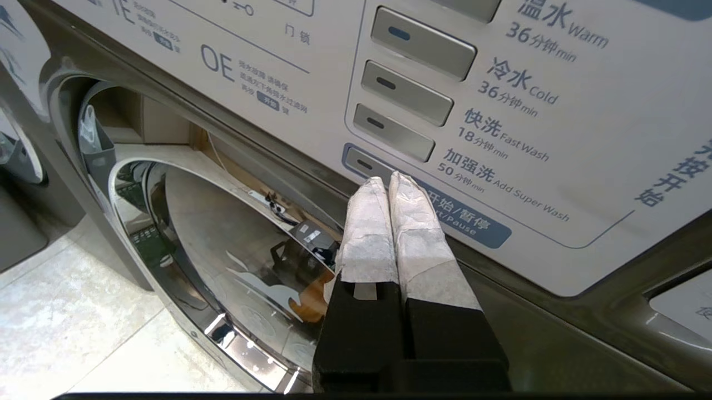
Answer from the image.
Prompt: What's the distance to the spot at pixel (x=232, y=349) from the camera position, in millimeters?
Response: About 571 mm

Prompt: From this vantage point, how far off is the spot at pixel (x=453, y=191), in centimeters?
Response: About 12.2 cm

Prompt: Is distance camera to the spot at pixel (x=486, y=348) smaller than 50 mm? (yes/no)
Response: No

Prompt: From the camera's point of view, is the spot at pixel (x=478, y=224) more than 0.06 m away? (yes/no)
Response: Yes

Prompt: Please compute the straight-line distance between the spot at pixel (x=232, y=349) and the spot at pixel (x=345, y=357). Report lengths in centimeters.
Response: About 57.4 cm

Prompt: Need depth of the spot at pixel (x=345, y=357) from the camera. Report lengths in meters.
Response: About 0.074 m

